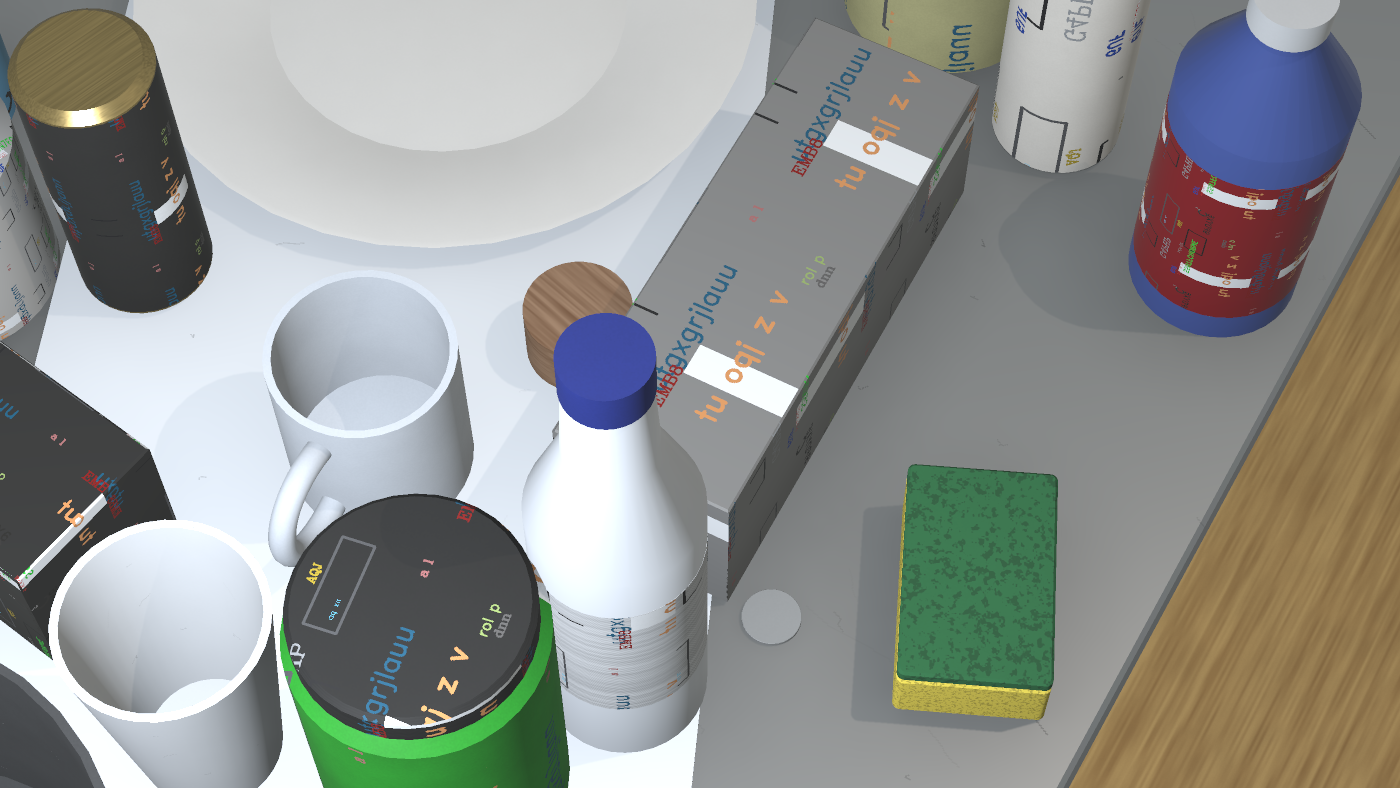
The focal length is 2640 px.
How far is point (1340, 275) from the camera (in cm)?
105.9
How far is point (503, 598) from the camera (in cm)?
82.5
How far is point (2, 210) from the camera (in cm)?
98.3
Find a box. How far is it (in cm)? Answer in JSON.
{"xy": [798, 269], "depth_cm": 97.0}
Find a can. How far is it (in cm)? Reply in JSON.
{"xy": [112, 158], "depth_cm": 95.3}
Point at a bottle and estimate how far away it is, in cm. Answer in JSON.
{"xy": [1243, 166], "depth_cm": 94.3}
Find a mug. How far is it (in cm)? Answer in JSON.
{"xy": [358, 382], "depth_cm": 102.7}
